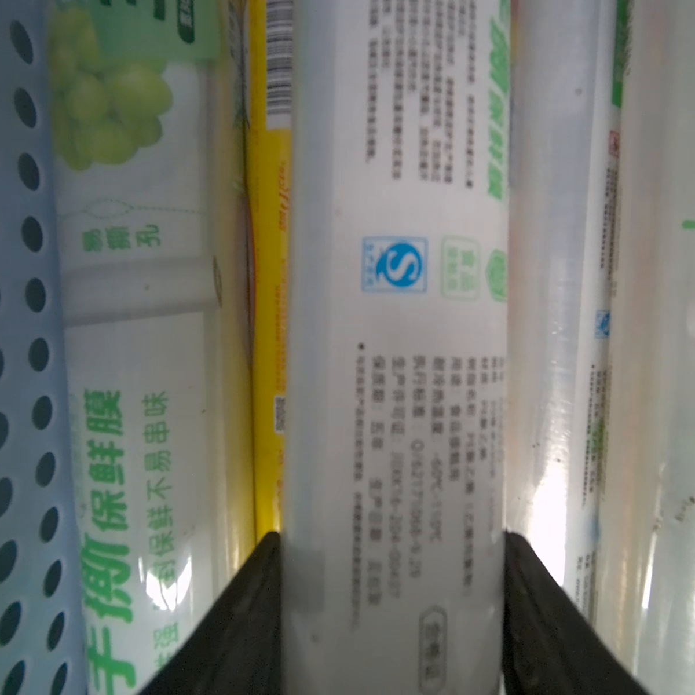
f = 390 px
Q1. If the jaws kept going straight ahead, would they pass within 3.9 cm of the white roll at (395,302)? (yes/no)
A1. no

